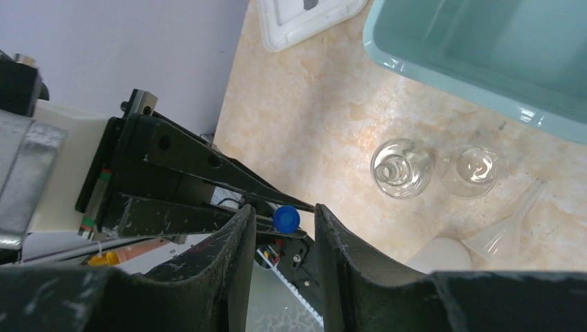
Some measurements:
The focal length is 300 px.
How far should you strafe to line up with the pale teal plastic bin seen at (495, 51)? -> Right 23 cm.
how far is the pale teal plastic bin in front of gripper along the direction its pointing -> Approximately 23 cm.
